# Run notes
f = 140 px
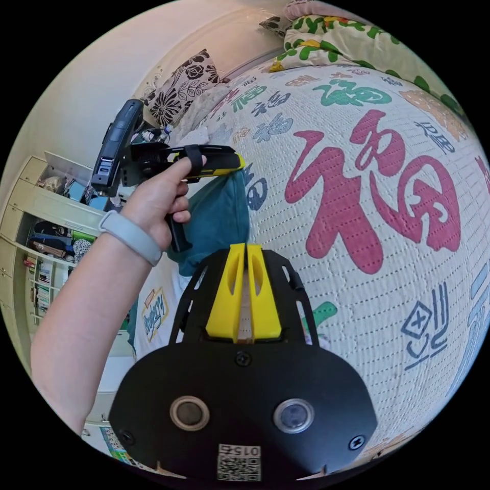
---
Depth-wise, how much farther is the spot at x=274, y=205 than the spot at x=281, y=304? about 0.105 meters
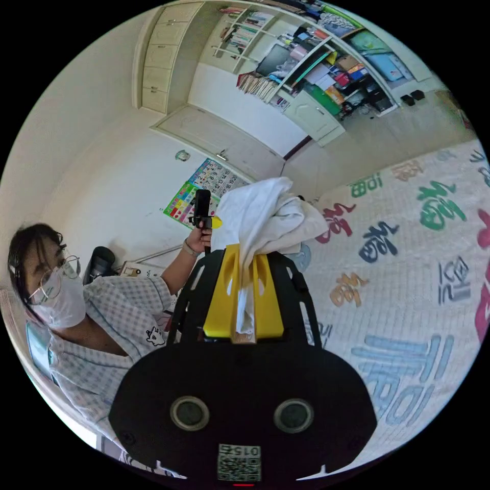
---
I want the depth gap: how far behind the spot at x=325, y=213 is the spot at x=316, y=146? about 1.264 meters
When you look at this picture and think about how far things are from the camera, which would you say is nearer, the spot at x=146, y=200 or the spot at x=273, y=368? the spot at x=273, y=368
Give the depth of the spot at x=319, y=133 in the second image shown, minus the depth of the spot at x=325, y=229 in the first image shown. 1.208 meters
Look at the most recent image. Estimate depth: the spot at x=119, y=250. about 1.209 meters
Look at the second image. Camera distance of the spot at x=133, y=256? about 1.282 meters
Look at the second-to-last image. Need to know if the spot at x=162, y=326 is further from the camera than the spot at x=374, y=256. yep
